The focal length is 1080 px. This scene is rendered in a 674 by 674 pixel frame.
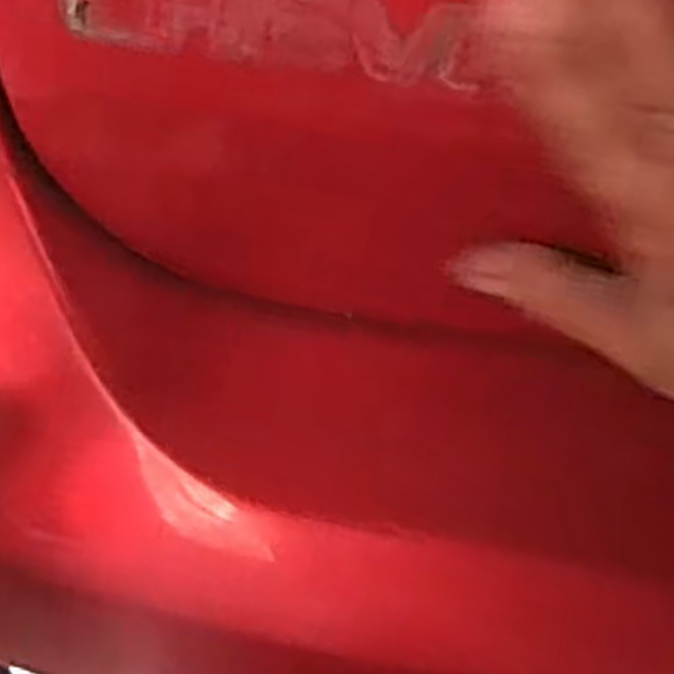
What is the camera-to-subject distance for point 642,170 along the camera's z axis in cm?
29.3

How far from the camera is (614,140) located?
290 millimetres

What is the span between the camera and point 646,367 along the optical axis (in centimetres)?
32.2

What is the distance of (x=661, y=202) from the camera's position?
0.974 ft

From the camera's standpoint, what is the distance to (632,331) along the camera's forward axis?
1.055 feet

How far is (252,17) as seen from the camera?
0.289 metres

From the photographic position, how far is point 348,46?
293 mm

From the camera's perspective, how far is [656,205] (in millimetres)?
298
